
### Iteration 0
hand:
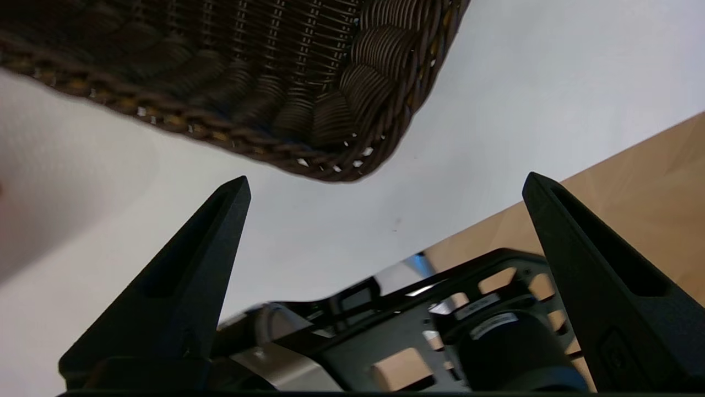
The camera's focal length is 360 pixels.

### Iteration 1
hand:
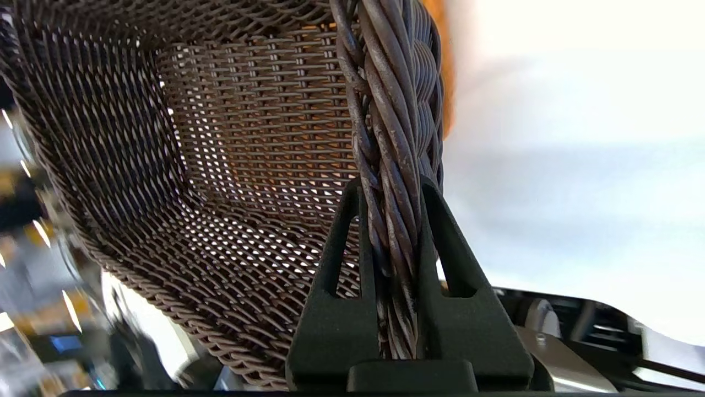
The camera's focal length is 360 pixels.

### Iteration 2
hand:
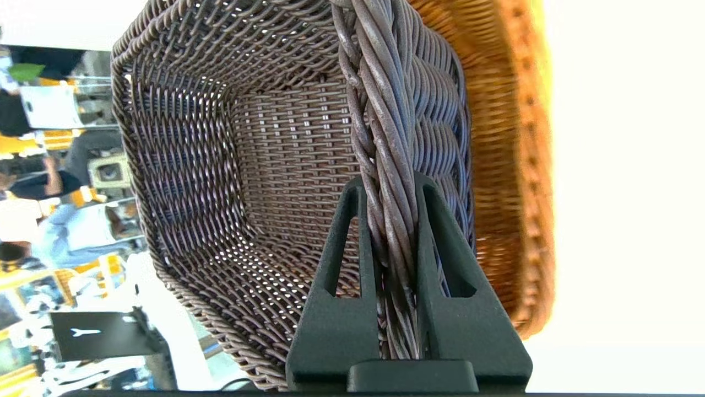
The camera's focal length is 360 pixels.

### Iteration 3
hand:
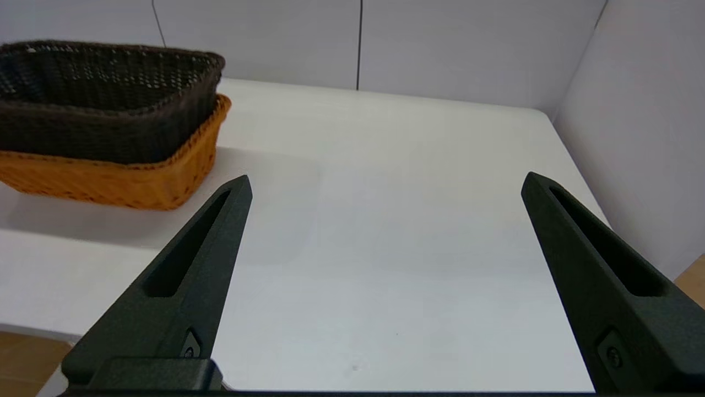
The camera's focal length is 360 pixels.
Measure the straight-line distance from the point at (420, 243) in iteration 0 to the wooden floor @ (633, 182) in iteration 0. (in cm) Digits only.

125.2

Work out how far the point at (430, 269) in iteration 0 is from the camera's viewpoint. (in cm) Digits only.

32.0

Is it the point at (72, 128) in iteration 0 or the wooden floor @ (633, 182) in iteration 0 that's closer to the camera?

point at (72, 128) in iteration 0

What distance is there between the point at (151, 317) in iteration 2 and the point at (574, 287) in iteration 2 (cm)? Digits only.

127.4

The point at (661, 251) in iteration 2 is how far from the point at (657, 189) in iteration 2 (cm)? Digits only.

3.8

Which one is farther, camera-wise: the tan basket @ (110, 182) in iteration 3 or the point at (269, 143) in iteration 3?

point at (269, 143) in iteration 3

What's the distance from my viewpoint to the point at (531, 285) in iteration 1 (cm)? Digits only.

33.4

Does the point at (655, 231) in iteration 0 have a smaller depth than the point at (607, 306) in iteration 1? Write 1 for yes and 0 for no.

0

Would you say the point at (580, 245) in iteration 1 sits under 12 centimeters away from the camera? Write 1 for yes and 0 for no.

0

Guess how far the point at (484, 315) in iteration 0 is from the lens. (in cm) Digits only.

30.2

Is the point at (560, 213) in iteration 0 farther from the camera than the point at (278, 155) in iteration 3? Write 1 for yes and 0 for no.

0

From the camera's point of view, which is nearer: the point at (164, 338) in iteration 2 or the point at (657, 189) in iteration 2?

point at (657, 189) in iteration 2

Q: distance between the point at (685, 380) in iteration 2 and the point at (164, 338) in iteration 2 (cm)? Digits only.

123.6

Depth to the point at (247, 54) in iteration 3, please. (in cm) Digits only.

69.0

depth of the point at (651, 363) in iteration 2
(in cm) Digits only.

22.9

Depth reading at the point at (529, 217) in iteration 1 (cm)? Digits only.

32.1

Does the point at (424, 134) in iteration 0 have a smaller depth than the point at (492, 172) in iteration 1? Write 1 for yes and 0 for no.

1

